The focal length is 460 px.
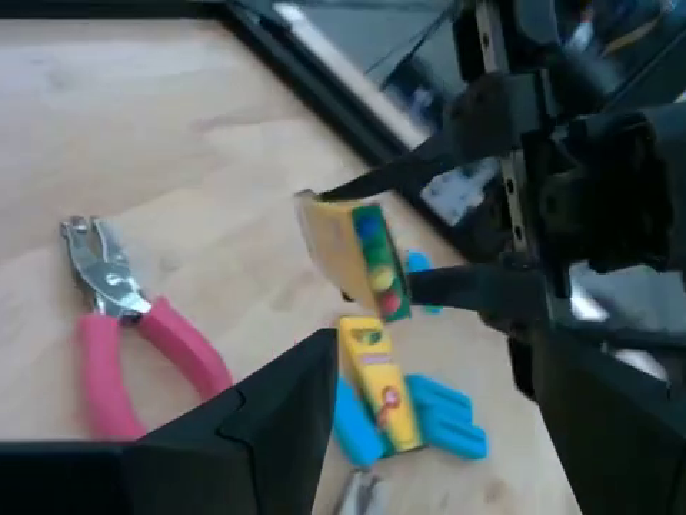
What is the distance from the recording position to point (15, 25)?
1.087ft

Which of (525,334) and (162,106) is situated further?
(162,106)

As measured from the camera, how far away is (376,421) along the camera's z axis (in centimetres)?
28.9

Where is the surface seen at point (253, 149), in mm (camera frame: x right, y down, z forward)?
(-73, -90, 395)

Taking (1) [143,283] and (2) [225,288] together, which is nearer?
(1) [143,283]

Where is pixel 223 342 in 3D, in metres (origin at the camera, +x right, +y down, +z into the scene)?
(-0.068, 0.049, 0.272)

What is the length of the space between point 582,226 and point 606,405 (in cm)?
11.6

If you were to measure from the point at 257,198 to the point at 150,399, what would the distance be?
0.578ft

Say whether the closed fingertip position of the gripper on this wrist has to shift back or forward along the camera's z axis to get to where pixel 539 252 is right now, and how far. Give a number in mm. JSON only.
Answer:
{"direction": "forward", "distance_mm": 74}

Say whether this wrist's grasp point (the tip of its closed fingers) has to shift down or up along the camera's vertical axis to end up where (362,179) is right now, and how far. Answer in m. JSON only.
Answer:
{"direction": "up", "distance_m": 0.050}

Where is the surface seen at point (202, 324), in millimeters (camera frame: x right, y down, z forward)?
(-79, 38, 272)

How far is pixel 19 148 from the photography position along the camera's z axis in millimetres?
277

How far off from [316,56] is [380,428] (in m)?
0.425

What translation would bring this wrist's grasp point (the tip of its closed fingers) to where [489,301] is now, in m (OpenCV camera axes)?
(0.036, -0.003, 0.069)

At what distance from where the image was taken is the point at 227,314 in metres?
0.286

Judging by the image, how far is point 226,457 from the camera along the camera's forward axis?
0.054 m

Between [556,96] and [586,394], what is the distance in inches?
5.24

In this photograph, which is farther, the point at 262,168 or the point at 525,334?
the point at 262,168

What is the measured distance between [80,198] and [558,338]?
0.273 metres

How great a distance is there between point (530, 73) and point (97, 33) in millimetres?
344

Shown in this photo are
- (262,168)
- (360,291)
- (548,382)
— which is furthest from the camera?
(262,168)

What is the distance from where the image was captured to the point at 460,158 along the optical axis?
0.175 m

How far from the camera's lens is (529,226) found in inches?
7.20

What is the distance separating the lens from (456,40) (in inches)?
8.35

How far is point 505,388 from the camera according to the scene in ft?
1.293

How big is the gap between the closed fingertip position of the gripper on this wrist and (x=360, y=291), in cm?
7.2

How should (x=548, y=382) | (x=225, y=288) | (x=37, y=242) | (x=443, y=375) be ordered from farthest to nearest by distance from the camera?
(x=443, y=375) > (x=225, y=288) > (x=37, y=242) > (x=548, y=382)
